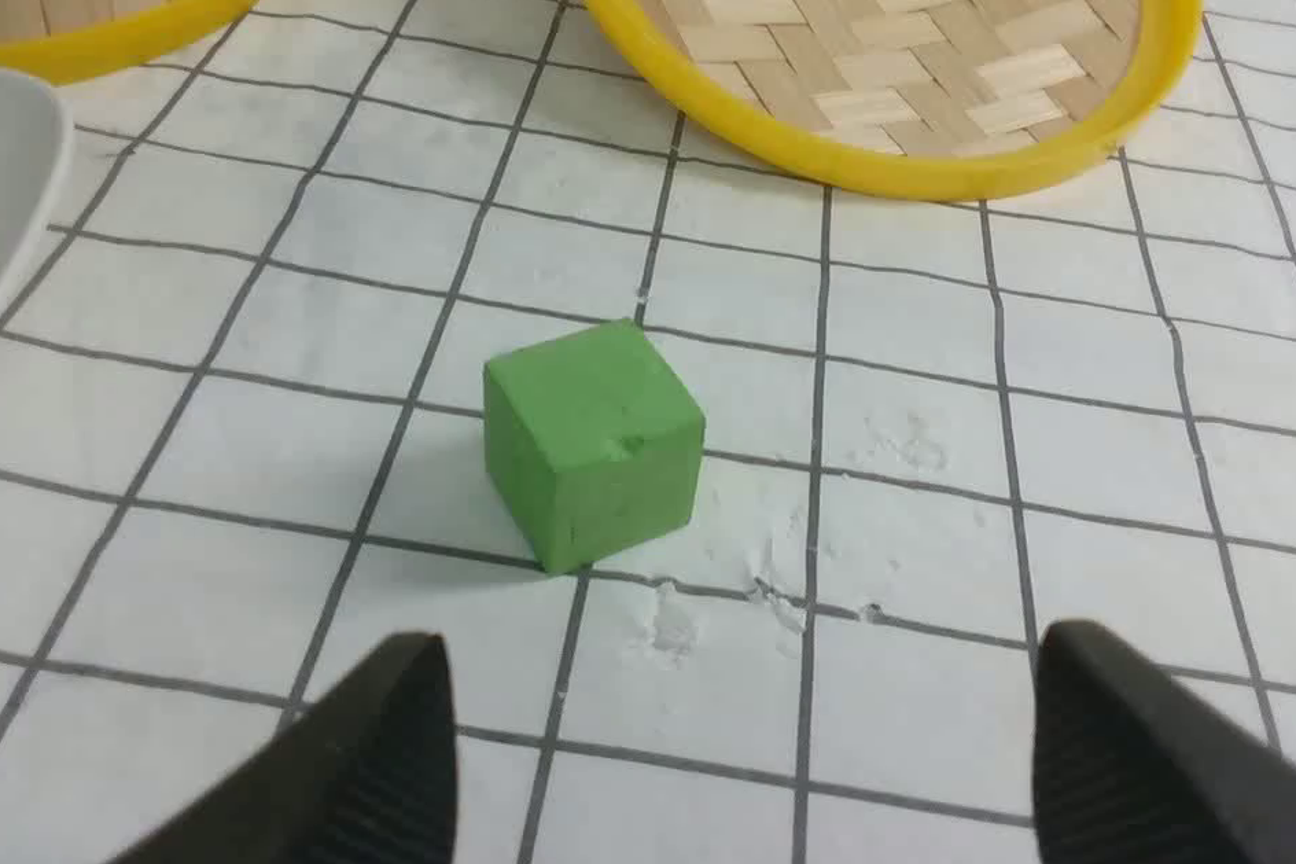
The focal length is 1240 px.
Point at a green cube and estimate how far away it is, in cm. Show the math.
Position in the image: (589, 405)
Edges: (555, 340), (635, 543)
Apparent size = sqrt((635 - 555)^2 + (543 - 340)^2) = 218 px
Physical size: about 4.6 cm
Distance = focal length * physical size / apparent size = 1240 * 4.6 / 218 = 26.2 cm
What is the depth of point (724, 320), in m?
0.327
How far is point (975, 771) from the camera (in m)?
0.241
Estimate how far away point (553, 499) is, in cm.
24.2
